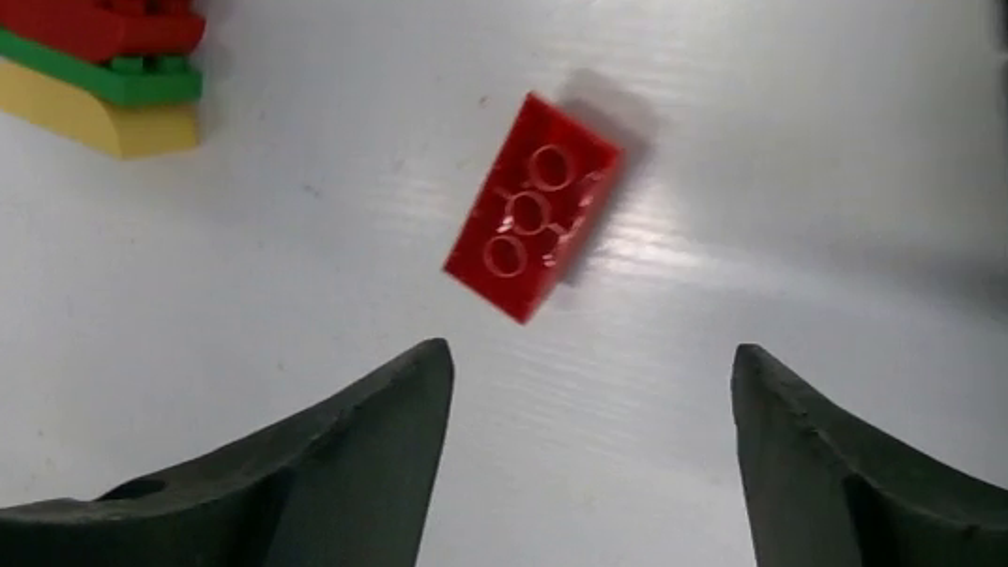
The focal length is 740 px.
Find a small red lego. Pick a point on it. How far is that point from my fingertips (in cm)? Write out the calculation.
Where the fingertips would meet: at (589, 361), depth ≈ 14.9 cm
Small red lego: at (552, 175), depth ≈ 21.5 cm
Ahead = object depth - fingertip depth = 21.5 - 14.9 = 6.6 cm
Right of the fingertips ≈ -1.3 cm
Down from the fingertips ≈ -4.6 cm
Total distance = √(ahead² + right² + down²) = √(6.6² + (-1.3)² + (-4.6)²) = 8.1 cm
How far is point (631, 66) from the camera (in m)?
0.215
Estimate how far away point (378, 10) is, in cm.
23.4
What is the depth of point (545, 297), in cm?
23.6
